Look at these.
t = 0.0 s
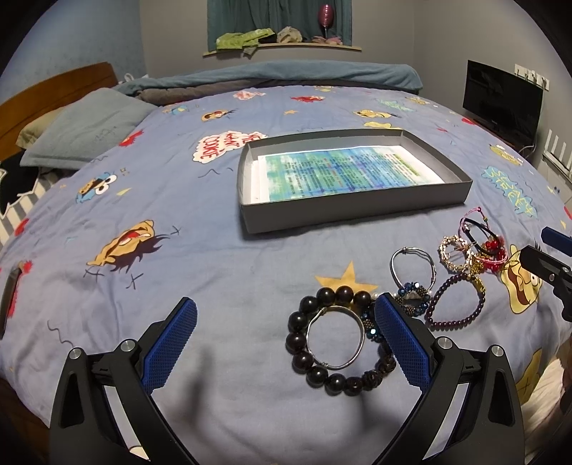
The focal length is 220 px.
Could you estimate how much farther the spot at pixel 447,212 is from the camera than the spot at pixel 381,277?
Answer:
Something like 4.0 centimetres.
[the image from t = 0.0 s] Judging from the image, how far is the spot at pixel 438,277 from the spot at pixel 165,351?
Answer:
Best guess: 21.2 centimetres.
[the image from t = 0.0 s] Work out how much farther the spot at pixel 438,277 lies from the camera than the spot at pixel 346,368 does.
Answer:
I'd say 3.2 centimetres.
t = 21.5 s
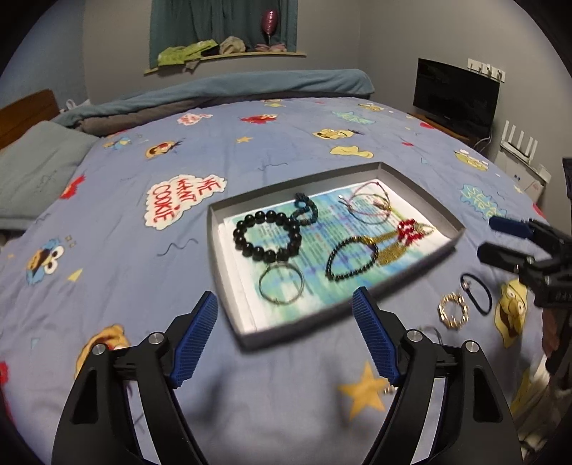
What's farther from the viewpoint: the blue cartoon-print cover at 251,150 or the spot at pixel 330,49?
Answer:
The spot at pixel 330,49, by depth.
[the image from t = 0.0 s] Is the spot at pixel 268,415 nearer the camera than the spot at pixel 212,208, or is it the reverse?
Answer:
I'd say the spot at pixel 268,415.
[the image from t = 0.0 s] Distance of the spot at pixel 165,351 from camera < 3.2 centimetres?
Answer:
Nope
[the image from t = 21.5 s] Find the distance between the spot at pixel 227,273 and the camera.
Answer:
23.2 centimetres, roughly.
